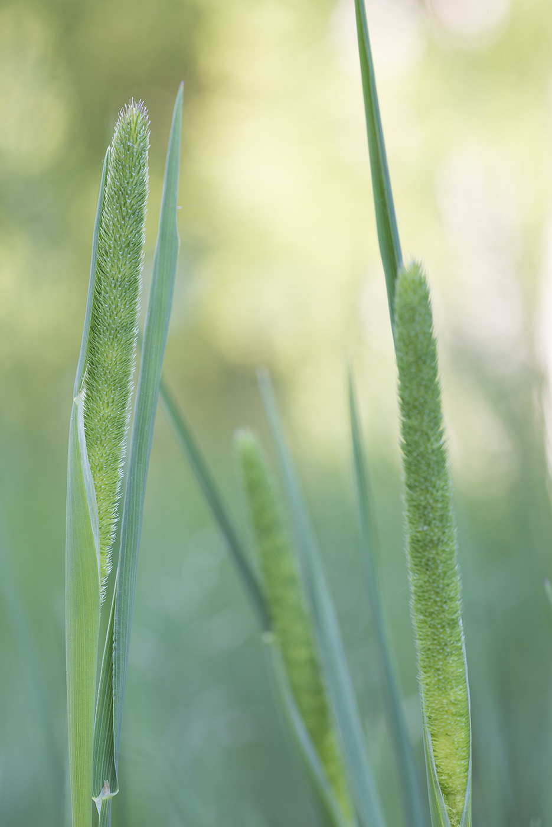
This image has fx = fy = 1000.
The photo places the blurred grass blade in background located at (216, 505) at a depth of 8.0 inches.
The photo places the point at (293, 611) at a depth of 8.4 inches.
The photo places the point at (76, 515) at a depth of 6.0 inches.
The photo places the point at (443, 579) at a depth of 5.9 inches.
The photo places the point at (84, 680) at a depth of 5.9 inches.
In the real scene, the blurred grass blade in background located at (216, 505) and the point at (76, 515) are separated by 2.2 inches, point to point.
